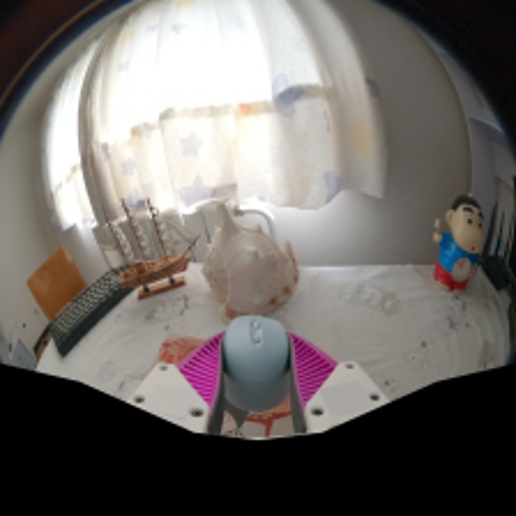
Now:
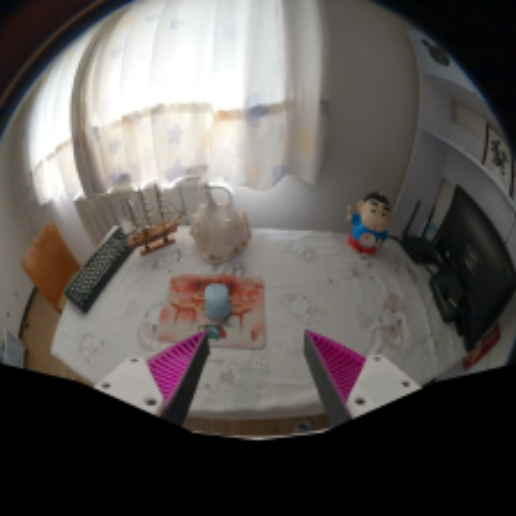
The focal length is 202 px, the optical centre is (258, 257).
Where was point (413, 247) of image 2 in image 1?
[495, 271]
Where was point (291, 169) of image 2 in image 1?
[348, 181]
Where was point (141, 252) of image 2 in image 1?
[139, 294]
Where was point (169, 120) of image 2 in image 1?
[181, 127]
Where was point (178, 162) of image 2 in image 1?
[198, 180]
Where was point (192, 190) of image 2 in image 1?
[217, 215]
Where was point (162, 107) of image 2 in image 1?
[172, 111]
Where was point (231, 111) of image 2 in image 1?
[256, 103]
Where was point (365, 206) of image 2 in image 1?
[456, 216]
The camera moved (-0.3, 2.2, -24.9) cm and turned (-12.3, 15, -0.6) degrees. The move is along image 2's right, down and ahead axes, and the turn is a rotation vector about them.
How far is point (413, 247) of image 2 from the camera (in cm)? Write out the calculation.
Same point in image 1: (495, 271)
Lens distortion: too large to triangulate
Estimated depth ≈ 65.7 cm
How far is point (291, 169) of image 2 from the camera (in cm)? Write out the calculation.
Same point in image 1: (348, 181)
Lens distortion: too large to triangulate
Estimated depth ≈ 78.1 cm
